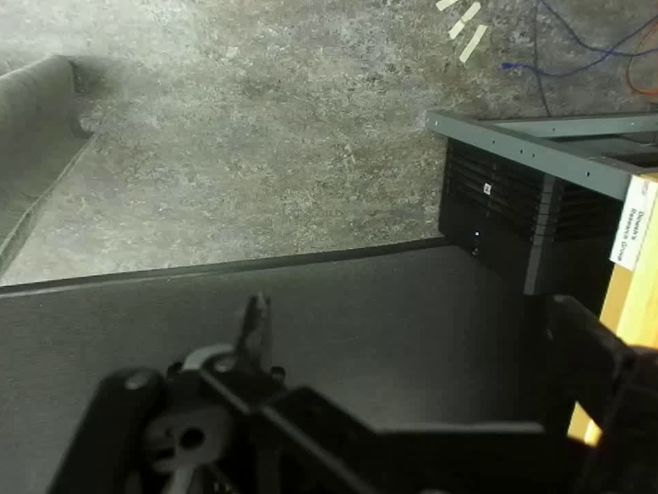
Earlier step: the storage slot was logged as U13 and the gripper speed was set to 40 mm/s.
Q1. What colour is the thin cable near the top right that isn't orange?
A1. Blue

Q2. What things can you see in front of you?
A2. I can see a mottled grey surface, a dark flat panel, a grey metal frame, a labelled yellowish piece, some thin cables and parts of a black gripper.

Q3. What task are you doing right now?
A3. No clear task is visible

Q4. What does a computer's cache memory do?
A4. It keeps frequently used data close to the processor so it can be reached faster.

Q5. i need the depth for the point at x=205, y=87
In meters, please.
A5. 1.32 m

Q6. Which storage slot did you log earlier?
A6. U13

